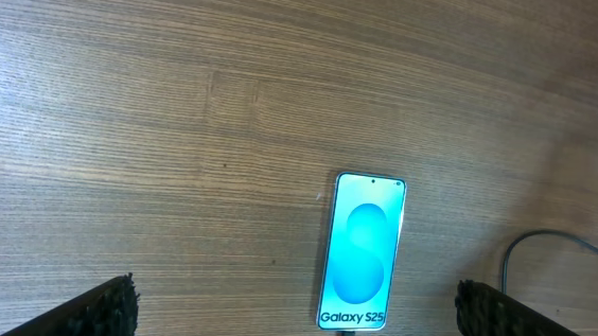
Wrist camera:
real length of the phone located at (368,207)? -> approx. 145 mm
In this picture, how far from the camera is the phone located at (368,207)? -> approx. 313 mm
